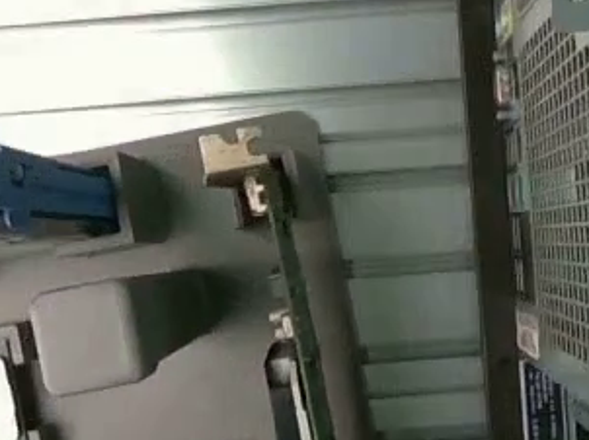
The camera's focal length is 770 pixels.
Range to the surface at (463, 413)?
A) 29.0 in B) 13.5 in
B
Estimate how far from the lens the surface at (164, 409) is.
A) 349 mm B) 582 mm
A
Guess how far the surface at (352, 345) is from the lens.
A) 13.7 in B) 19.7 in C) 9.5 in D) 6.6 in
A
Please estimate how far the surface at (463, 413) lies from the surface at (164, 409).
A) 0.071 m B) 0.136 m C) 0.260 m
B
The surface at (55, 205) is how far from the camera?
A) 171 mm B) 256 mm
B
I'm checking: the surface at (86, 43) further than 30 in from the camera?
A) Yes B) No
B
